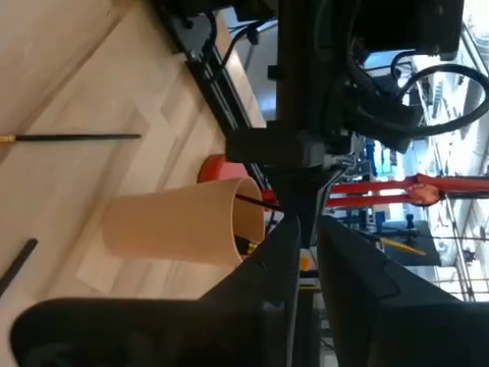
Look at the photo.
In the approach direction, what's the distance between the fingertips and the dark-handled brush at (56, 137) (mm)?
155 mm
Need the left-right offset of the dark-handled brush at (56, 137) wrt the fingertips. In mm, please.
186 mm to the left
